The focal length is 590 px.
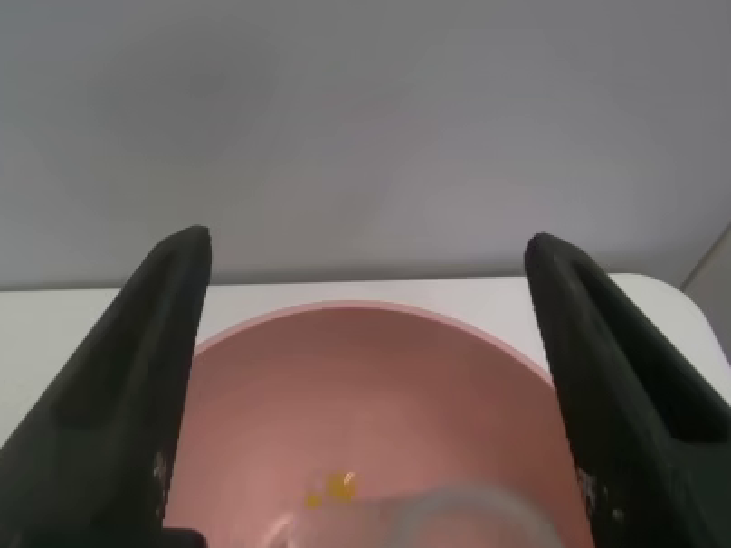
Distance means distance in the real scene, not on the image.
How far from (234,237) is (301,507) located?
0.117 meters

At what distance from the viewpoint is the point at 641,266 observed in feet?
0.984

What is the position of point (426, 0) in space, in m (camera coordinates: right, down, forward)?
(0.018, -0.083, 0.180)

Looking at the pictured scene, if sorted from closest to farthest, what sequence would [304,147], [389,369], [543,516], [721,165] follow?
[543,516]
[389,369]
[304,147]
[721,165]

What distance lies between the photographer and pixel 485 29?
190 mm

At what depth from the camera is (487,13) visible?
0.610ft

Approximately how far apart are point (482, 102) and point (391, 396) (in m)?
0.109

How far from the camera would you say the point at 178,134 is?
0.210 meters

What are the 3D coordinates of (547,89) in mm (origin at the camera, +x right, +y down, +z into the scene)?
(63, -65, 212)

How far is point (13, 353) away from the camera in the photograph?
25.3cm

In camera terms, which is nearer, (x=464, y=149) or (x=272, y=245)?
(x=464, y=149)

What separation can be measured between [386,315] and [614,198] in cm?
12.9

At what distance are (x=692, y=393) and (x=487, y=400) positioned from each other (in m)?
0.112

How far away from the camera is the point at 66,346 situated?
0.257 metres

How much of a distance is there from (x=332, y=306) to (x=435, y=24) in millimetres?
95

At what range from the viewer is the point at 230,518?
0.198 m

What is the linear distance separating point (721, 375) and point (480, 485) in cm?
14.0

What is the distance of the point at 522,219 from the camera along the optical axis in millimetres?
266

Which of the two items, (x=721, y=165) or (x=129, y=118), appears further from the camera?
(x=721, y=165)

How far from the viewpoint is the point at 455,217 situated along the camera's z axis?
26.1 centimetres

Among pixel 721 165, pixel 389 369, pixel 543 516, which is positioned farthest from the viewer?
pixel 721 165

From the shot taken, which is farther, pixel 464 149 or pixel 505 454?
pixel 464 149

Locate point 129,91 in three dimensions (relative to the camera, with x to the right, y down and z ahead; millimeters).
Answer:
(-80, -62, 194)
